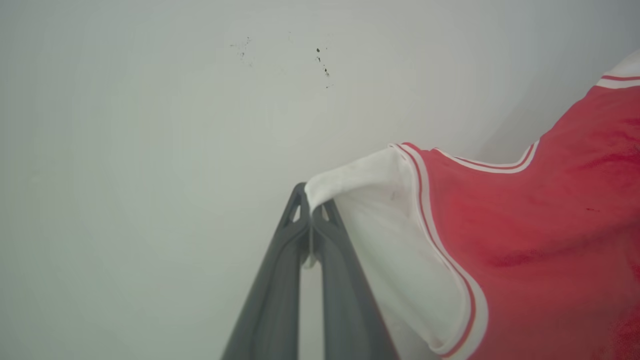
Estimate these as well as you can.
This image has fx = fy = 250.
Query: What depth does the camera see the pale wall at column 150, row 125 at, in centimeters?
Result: Around 30.8 cm
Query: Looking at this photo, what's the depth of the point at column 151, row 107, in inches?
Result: Around 12.0 in
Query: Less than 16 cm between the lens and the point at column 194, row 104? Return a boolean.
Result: False
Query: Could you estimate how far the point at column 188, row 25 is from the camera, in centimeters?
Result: Around 30.4 cm
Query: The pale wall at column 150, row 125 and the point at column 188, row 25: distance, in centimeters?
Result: Around 13.7 cm
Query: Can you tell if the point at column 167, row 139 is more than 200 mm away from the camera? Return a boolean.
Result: True
